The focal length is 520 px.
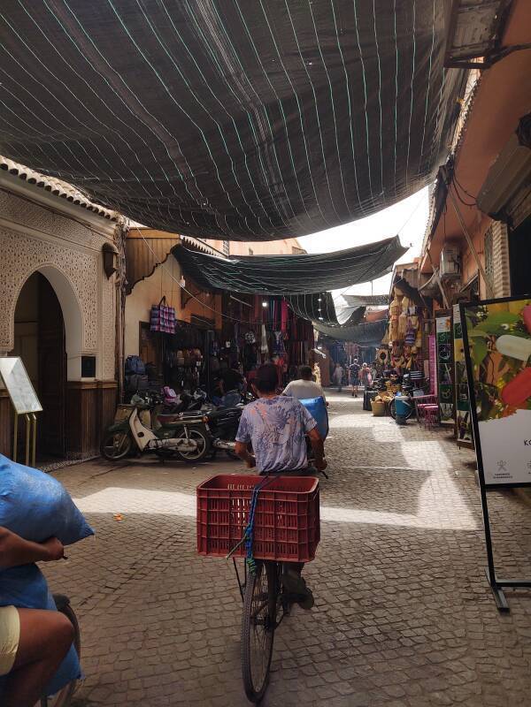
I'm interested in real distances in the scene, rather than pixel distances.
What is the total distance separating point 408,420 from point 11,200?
10.8 metres

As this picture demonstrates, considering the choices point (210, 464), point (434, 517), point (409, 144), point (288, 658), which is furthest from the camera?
point (210, 464)

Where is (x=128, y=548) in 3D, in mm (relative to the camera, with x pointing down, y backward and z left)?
(1664, -4422, 1166)

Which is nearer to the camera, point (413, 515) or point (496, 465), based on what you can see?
point (496, 465)

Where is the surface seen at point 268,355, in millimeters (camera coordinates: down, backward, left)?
(74, -17250, -103)

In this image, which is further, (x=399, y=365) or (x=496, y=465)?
(x=399, y=365)

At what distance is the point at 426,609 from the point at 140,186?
3934 millimetres

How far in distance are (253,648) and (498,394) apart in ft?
7.07

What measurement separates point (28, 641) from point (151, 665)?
127 cm

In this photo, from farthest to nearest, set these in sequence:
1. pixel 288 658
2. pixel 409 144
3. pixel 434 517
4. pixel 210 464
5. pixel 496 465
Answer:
pixel 210 464 > pixel 434 517 > pixel 409 144 > pixel 496 465 > pixel 288 658

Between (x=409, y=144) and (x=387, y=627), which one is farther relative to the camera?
(x=409, y=144)

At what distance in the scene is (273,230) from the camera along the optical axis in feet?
18.6

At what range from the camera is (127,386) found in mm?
9375

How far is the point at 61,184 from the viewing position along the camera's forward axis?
25.5 ft

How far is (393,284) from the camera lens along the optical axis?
646 inches

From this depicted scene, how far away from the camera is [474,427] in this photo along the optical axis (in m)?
3.39

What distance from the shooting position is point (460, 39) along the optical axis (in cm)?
306

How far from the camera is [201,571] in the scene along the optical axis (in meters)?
3.90

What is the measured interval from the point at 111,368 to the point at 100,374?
0.36m

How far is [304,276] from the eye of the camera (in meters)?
9.56

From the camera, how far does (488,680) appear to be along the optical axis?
249cm

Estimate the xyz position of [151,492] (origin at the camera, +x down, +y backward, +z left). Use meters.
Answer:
(1.72, -6.39, 1.40)

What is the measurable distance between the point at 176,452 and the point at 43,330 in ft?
10.5
